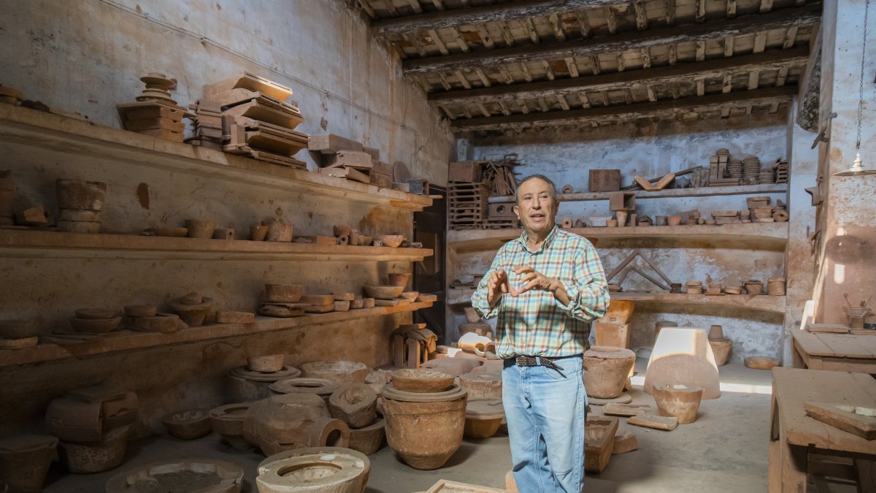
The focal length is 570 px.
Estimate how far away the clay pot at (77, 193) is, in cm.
418.8
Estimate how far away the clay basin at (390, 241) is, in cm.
753.5
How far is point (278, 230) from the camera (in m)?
6.008
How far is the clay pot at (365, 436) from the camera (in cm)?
476.2
